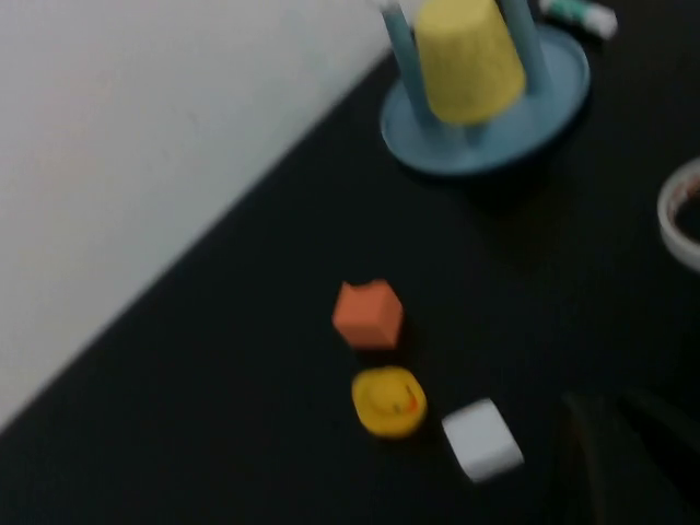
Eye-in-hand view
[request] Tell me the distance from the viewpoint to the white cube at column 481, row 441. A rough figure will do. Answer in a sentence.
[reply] The distance between the lens and the white cube at column 481, row 441 is 16 inches.
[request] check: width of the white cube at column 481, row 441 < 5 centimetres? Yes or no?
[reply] Yes
